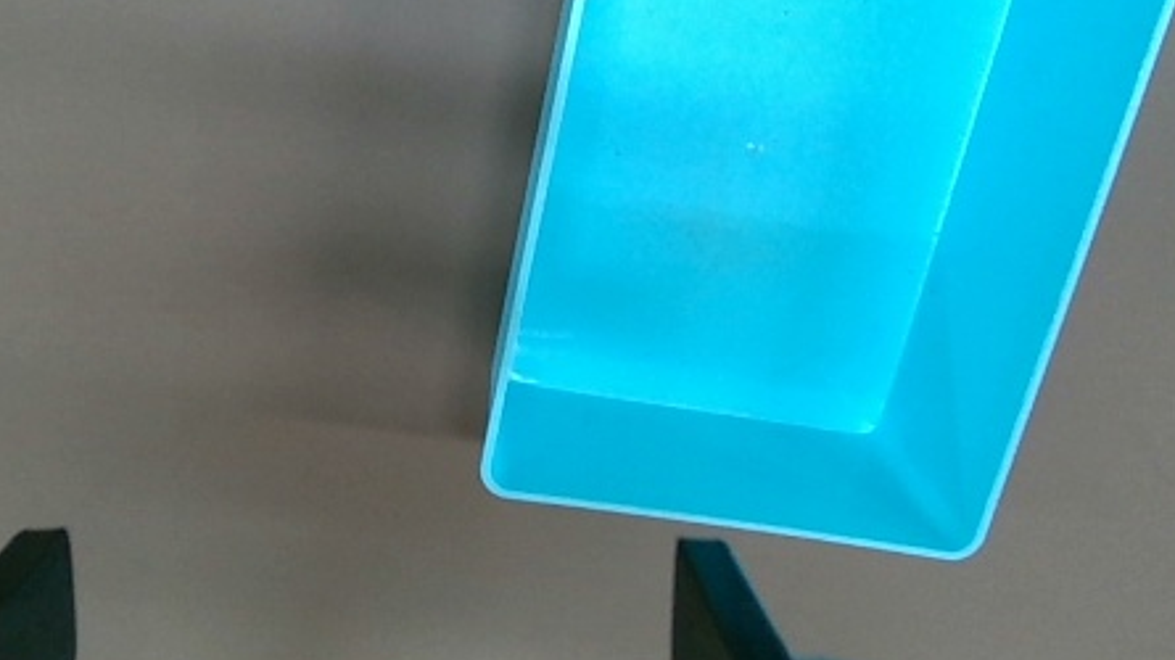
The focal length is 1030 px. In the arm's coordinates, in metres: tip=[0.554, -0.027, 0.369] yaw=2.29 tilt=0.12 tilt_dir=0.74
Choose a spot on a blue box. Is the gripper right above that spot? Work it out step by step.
Blue box: pixel (862, 27)
Spot straight below the gripper: (419, 137)
Offset right in the image ≈ 0.220 m
Offset up in the image ≈ 0.054 m
Image right, in the arm's axes = (cos(yaw), sin(yaw)) = (cos(2.29), sin(2.29)) = (-0.659, 0.752)
Image up, in the arm's axes = (-sin(yaw), cos(yaw)) = (-0.752, -0.659)
Move = offset right · image right + offset up · image up = 0.220 · (-0.659, 0.752) + 0.054 · (-0.752, -0.659) = (-0.186, 0.130) m
Target = tip + move = (0.554, -0.027) + (-0.186, 0.130) = (0.368, 0.103) m
Distance to move = √((-0.186)² + 0.130²) = 0.227 m
Lined up (within 0.02 m)? 0.227 ≥ 0.02, so no
